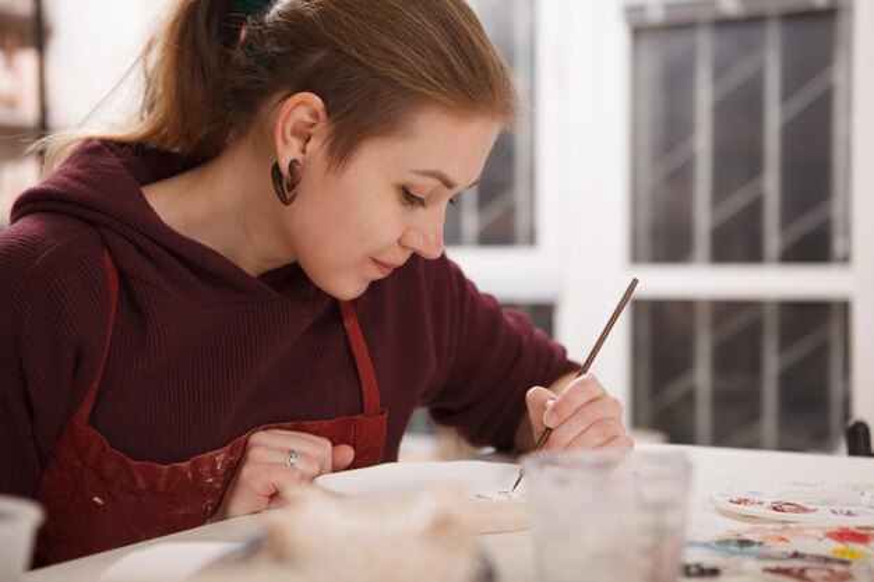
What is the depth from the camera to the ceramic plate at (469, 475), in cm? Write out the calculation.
Edges: (320, 486), (526, 487)
Physical span across the view: about 20.8 cm
Span in pixels = sqrt((526 - 320)^2 + (487 - 486)^2) = 206 px
Focal length: about 930 px
Distance = focal length * physical span / span in pixels = 930 * 20.8 / 206 = 93.9 cm
